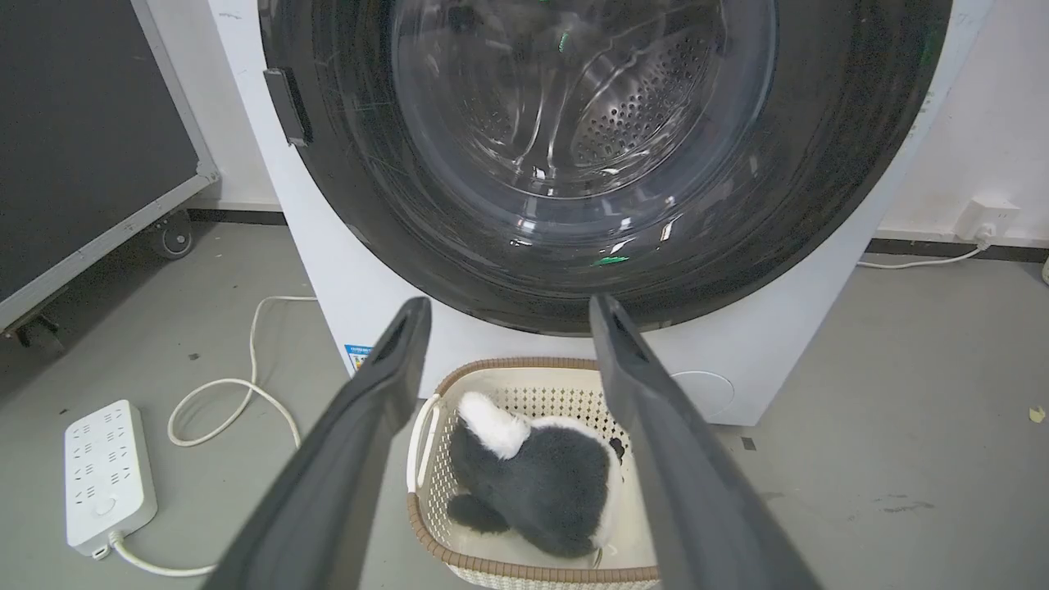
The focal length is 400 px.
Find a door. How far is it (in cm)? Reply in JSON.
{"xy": [819, 164], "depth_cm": 30.2}
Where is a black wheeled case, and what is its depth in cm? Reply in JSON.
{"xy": [82, 138], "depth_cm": 74.3}
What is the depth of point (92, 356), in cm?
76.3
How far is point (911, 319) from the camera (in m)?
0.779
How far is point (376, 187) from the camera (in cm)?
37.2
